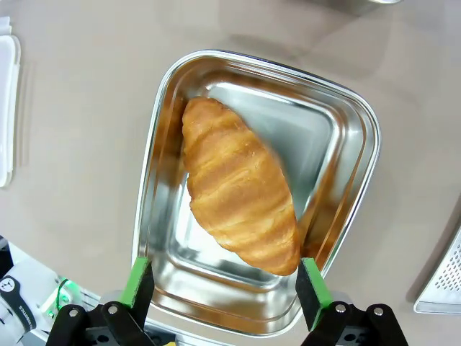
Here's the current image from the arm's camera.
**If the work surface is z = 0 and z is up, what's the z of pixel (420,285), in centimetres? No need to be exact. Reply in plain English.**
Its height is 0 centimetres.

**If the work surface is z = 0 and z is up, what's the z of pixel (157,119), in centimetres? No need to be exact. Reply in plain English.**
Its height is 5 centimetres.

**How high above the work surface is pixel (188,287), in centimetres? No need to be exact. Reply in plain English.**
It's 3 centimetres up.

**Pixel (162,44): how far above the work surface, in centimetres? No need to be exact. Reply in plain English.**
Its height is 0 centimetres.

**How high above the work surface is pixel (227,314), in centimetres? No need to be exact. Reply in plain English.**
Its height is 5 centimetres.

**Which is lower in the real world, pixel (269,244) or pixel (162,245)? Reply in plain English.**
It's pixel (162,245).

